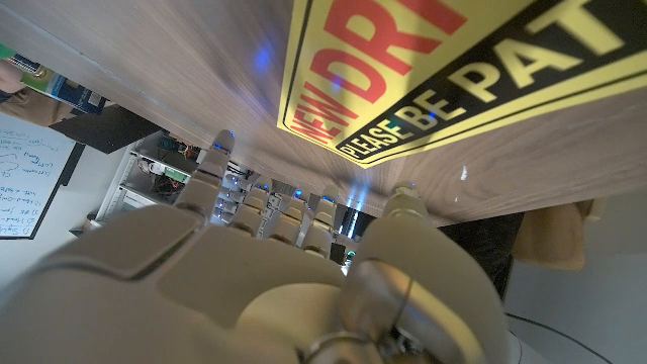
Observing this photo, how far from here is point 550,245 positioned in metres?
0.86

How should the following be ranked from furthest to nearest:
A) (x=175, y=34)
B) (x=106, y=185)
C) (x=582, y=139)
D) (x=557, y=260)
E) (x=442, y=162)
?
(x=106, y=185) → (x=557, y=260) → (x=442, y=162) → (x=175, y=34) → (x=582, y=139)

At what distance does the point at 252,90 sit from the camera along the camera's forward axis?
16.6 centimetres

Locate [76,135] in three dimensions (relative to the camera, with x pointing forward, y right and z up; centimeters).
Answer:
(64.7, -70.0, 13.7)

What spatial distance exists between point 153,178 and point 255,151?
2.24 m

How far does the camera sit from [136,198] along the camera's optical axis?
193.1cm

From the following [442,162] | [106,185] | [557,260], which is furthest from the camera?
[106,185]

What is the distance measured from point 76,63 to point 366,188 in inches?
16.65

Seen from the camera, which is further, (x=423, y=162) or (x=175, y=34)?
(x=423, y=162)

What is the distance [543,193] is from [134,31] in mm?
290

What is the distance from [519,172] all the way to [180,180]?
81.98 inches

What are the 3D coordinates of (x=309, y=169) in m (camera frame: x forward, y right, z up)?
(0.385, -0.016, 0.029)

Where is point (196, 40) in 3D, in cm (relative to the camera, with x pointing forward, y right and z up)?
(13.1, -7.2, 7.9)

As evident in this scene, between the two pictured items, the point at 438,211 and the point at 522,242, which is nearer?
the point at 438,211

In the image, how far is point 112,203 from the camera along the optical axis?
193.6 centimetres

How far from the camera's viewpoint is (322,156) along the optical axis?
10.50 inches

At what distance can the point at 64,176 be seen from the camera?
1.56 m

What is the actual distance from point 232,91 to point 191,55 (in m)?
0.04

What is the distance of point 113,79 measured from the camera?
296mm

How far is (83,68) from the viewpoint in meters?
0.30

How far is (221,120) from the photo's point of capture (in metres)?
0.29

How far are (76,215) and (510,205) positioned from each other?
8.942ft

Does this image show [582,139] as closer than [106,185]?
Yes
